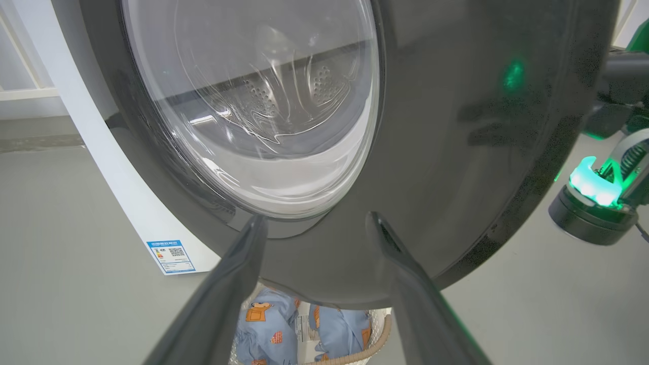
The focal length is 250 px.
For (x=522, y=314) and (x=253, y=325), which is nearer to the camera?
(x=253, y=325)

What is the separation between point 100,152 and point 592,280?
104.8 centimetres

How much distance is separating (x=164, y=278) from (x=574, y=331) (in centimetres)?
87.8

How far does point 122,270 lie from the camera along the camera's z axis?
0.567 meters

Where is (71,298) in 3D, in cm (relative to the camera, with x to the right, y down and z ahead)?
(-54.7, 25.9, 50.5)

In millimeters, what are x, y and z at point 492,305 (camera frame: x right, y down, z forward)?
(356, 272, 518)

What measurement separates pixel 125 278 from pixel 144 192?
291 mm

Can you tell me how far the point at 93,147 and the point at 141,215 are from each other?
5.44 inches

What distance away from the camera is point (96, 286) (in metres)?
0.532

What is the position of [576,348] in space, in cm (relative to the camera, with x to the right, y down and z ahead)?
(48.3, 32.7, 44.3)

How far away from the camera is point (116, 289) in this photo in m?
0.529

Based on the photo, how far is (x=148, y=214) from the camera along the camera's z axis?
43.9cm

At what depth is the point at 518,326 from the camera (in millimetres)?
482

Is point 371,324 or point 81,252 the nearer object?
point 371,324

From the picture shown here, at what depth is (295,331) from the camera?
18.58 inches

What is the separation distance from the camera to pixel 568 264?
0.605 m

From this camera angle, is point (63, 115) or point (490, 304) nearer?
point (490, 304)

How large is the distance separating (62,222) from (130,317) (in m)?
0.457

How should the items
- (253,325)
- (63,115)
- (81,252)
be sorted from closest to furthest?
1. (253,325)
2. (81,252)
3. (63,115)

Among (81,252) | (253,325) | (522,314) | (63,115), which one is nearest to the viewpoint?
(253,325)

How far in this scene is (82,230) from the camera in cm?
66.9

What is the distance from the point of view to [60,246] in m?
0.621

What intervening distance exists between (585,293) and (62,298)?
116.7 cm
